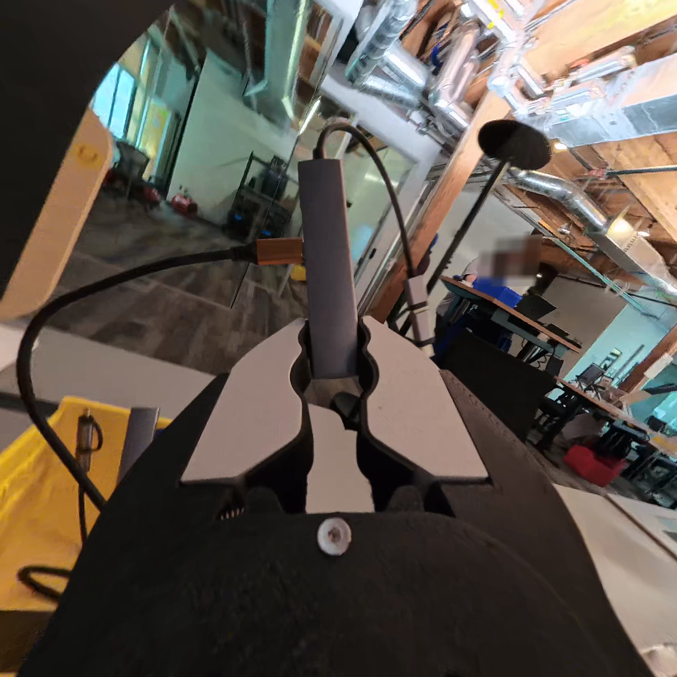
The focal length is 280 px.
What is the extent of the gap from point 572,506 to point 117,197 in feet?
20.953

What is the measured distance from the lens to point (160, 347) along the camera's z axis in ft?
5.680

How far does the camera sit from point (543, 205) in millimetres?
4558

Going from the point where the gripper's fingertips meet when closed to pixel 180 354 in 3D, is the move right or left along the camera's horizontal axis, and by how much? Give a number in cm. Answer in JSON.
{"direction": "left", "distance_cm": 98.1}

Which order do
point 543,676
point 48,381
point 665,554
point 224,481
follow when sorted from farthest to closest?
1. point 665,554
2. point 48,381
3. point 224,481
4. point 543,676

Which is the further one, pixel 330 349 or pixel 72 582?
pixel 330 349

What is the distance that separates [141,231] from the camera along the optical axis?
3.666m

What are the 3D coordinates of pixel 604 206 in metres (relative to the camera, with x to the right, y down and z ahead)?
(4.093, -2.023, 4.364)

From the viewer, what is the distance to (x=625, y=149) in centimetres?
286.6

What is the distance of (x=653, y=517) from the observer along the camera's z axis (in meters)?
1.163

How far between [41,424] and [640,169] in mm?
4141

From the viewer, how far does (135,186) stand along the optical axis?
15.501ft

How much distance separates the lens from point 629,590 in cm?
65.9

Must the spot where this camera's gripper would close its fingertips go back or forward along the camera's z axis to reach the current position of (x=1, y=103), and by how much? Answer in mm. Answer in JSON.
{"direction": "forward", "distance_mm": 110}

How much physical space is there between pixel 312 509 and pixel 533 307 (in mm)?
2559

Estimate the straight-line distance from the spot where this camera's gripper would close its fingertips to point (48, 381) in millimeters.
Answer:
452

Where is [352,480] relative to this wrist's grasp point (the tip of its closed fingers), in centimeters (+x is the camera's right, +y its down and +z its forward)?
(2.6, 25.5, 35.1)

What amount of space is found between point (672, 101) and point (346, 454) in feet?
8.918

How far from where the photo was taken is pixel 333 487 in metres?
0.462

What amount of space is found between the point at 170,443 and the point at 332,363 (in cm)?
6.2

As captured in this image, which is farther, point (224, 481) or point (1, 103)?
point (1, 103)

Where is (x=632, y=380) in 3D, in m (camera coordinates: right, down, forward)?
(4.760, 0.682, 4.601)

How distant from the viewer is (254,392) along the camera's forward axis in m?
0.087

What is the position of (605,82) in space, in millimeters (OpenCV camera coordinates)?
(1845, -1765, 1959)

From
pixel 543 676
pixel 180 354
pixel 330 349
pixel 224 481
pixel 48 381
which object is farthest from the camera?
pixel 180 354

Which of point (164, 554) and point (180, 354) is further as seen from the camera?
point (180, 354)

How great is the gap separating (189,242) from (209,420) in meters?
5.007
